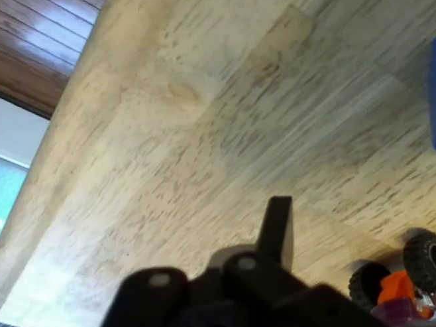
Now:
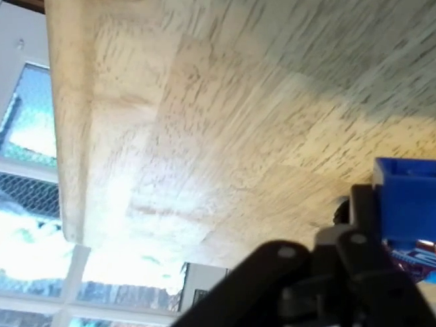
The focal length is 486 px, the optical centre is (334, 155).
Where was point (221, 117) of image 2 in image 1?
[275, 130]
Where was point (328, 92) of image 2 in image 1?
[412, 108]
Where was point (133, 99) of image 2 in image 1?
[182, 92]
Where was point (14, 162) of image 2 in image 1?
out of view
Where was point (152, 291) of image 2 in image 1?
out of view
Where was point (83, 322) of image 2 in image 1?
out of view
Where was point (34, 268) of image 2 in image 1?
out of view
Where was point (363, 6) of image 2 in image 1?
out of view
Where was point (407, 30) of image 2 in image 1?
out of view
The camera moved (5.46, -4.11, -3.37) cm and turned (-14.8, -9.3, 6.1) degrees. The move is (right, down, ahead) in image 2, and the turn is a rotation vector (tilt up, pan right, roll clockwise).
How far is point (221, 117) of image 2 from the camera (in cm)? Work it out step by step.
Match in image 1: (275, 130)
Lens distortion: small
Corrected for the turn = (275, 130) rotated by (14.8, 9.3, -6.1) degrees = (344, 3)
Shift in x = 344 - 221 = 123 px
Pixels from centre = 344 - 334 = 10 px
Depth = (focal length × move right - pixels from centre × move ahead) / shift = (486 × 5.46 - 10 × (-3.37)) / 123 = (2653.56 - (-33.7)) / 123 = 2687.26 / 123 = 21.8 cm
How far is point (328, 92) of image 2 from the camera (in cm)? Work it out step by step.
Match in image 1: (412, 108)
Lens distortion: small
Corrected for the turn = (412, 108) rotated by (14.8, 9.3, -6.1) degrees = (491, -44)
Shift in x = 491 - 328 = 163 px
Pixels from centre = 491 - 334 = 157 px
Depth = (focal length × move right - pixels from centre × move ahead) / shift = (486 × 5.46 - 157 × (-3.37)) / 163 = (2653.56 - (-529.09)) / 163 = 3182.65 / 163 = 19.5 cm
